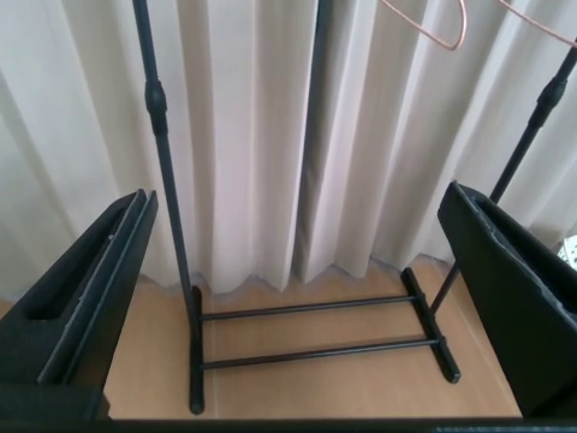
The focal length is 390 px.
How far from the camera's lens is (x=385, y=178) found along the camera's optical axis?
1.07 metres

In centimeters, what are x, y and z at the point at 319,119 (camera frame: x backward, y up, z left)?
(-93.3, 22.8, -6.9)

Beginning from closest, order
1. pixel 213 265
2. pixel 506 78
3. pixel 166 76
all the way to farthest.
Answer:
pixel 166 76 → pixel 506 78 → pixel 213 265

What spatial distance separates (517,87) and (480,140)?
172mm

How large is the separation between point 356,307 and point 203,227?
0.58 metres

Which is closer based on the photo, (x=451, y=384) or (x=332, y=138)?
(x=332, y=138)

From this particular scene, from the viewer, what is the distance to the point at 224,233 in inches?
44.74

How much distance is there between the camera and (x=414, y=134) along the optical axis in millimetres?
1089

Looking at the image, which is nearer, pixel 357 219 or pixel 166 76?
pixel 166 76

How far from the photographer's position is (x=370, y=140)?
1030 millimetres

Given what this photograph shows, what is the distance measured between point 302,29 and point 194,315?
0.76 metres

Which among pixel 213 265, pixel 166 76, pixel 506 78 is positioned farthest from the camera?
pixel 213 265

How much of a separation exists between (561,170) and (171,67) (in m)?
1.12

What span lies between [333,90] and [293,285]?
2.397 feet

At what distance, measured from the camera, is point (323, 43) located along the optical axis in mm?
818

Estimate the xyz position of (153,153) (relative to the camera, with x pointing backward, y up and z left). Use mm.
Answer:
(-940, 154, 329)

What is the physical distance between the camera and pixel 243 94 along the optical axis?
0.90m

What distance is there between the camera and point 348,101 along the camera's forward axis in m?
0.92

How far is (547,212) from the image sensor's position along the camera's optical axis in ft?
4.55

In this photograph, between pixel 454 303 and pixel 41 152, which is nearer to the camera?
pixel 41 152

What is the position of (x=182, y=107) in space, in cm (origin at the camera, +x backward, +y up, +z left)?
(-88.5, 24.8, 24.4)

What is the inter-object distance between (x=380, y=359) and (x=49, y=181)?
1.04 metres

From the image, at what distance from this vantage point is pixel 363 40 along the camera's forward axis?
2.751ft
